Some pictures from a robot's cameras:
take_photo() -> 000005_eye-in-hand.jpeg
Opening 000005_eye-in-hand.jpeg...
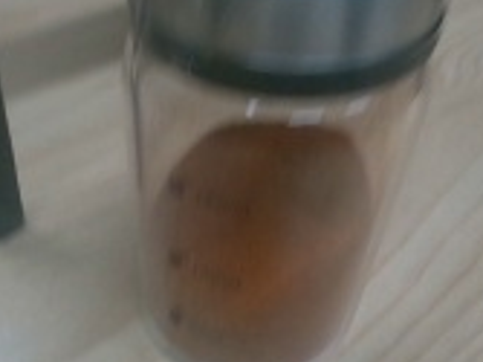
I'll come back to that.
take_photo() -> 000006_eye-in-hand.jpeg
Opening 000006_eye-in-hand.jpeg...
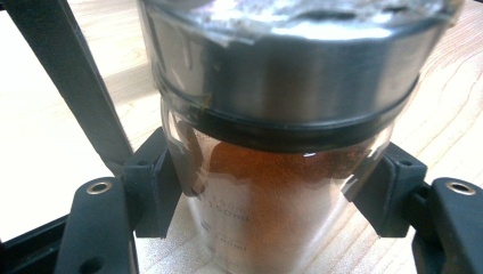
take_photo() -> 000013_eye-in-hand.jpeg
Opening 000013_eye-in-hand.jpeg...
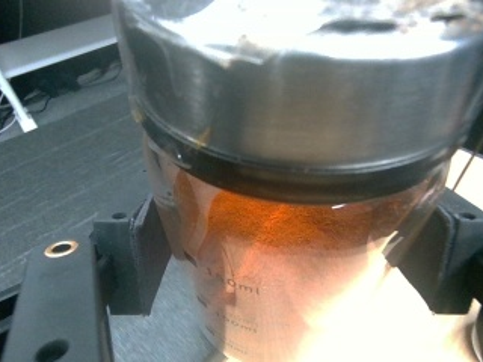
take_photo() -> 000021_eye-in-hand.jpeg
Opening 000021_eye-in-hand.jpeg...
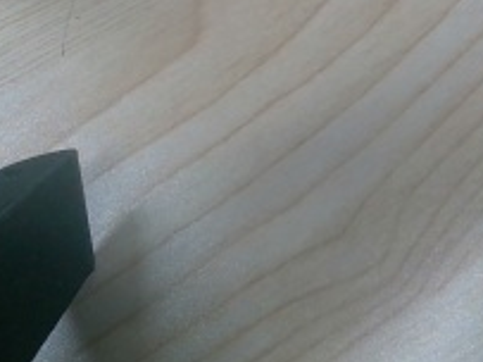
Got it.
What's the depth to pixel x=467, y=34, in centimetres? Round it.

Depth: 7 centimeters.

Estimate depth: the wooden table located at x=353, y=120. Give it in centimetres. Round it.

That's 7 centimeters.

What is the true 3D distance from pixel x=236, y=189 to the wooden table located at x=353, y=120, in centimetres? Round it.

Close to 2 centimeters.

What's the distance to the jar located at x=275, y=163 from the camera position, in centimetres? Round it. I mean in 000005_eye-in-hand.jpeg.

It's roughly 15 centimeters from the lens.

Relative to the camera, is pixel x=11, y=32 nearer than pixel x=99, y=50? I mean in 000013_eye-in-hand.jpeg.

Yes.

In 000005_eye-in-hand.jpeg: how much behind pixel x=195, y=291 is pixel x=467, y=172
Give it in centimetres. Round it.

11 centimeters farther.

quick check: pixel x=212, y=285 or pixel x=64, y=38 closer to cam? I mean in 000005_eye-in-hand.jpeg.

Pixel x=212, y=285 is the nearer one.

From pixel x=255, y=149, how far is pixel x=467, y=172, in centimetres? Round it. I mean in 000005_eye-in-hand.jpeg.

Roughly 17 centimeters.

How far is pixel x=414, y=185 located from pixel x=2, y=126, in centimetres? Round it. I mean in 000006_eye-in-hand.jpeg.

Estimated: 27 centimeters.

